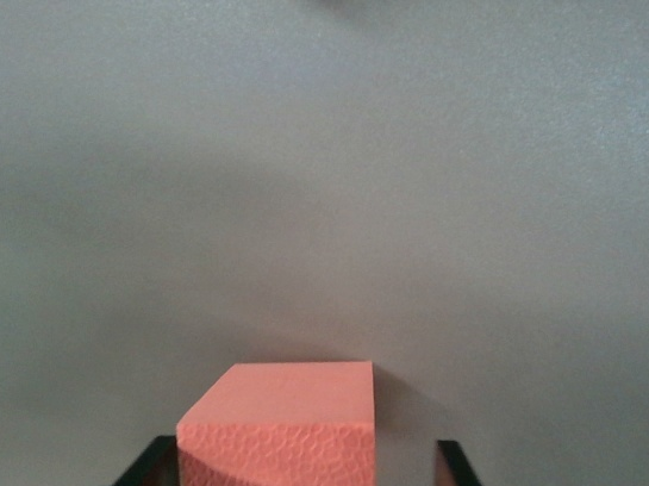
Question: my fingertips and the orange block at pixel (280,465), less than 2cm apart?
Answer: No

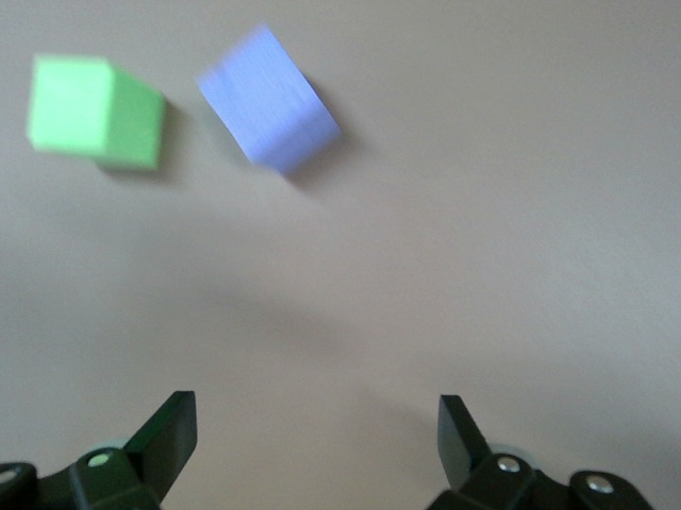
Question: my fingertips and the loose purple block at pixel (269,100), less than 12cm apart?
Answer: No

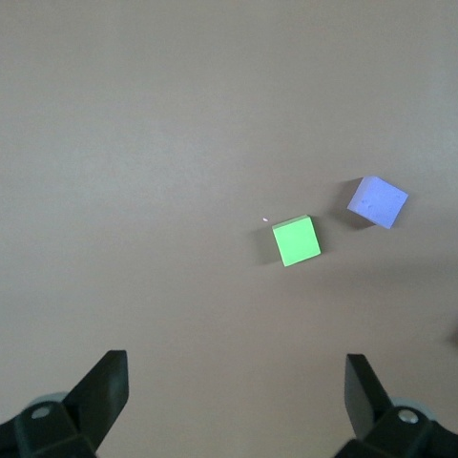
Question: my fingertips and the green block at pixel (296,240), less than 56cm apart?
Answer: Yes

